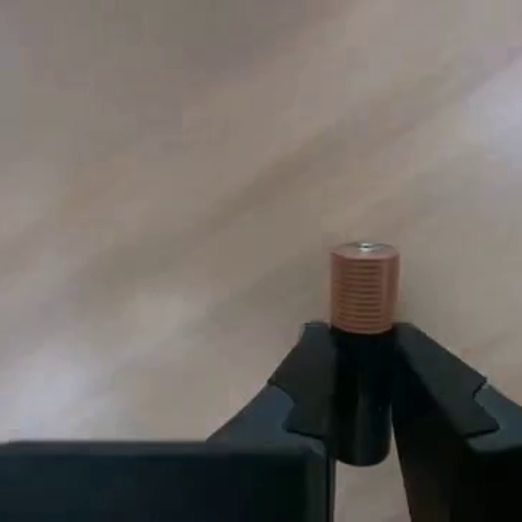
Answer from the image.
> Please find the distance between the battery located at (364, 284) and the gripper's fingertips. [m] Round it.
0.02 m
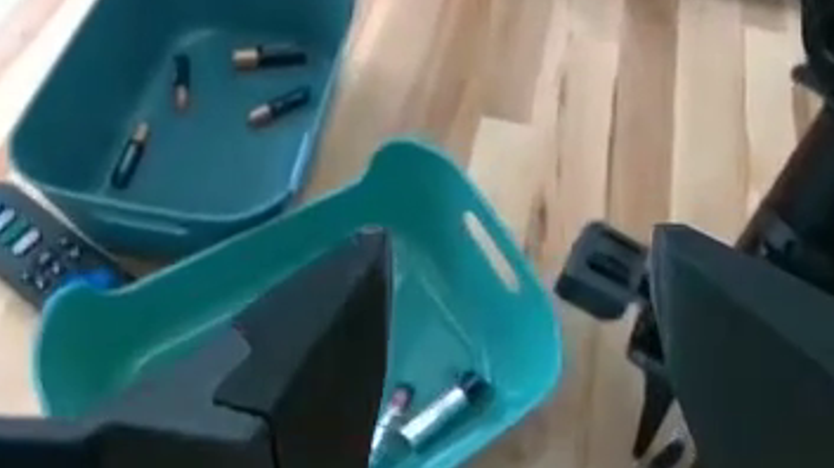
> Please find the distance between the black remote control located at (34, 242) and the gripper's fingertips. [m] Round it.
0.39 m
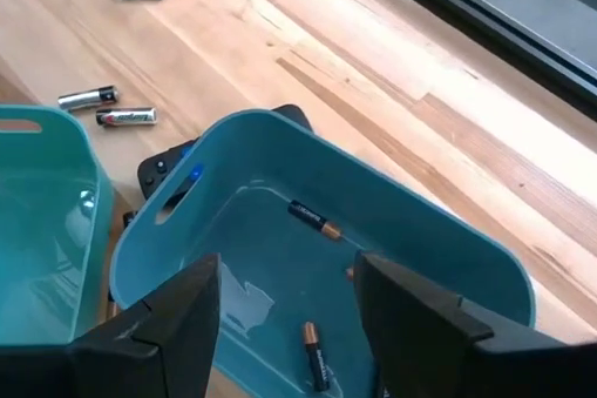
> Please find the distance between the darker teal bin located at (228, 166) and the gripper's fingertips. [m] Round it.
0.17 m
